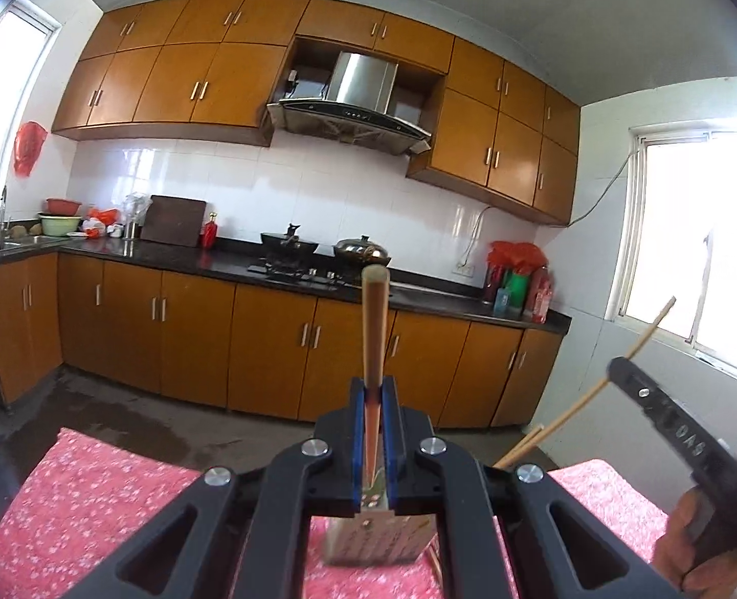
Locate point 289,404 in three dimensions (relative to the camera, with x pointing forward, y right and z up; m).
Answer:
(1.484, -0.400, -0.524)

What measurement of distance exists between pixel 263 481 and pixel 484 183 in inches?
73.18

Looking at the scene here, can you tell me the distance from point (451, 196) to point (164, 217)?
1.869 m

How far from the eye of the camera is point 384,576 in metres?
0.285

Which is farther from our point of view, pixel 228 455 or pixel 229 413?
pixel 229 413

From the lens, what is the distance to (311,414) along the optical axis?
152.2 cm

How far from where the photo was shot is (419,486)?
6.6cm

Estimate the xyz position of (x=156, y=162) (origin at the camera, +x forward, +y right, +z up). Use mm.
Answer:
(1579, -1390, 909)

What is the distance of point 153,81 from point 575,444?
323.5cm

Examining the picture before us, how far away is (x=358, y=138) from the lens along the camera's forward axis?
164.4cm

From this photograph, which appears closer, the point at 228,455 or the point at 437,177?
the point at 228,455

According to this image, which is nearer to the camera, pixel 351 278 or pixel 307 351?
pixel 307 351

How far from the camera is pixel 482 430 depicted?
1.850m

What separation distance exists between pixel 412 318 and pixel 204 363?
104.0cm

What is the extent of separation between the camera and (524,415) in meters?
1.827

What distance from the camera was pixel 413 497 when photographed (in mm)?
63

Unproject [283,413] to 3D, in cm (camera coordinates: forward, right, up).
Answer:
(148.9, -43.8, -57.9)

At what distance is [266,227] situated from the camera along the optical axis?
5.953ft

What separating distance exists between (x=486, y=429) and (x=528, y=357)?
0.574m

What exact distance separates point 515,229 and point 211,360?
7.159 feet

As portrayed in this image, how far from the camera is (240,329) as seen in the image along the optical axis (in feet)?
4.437
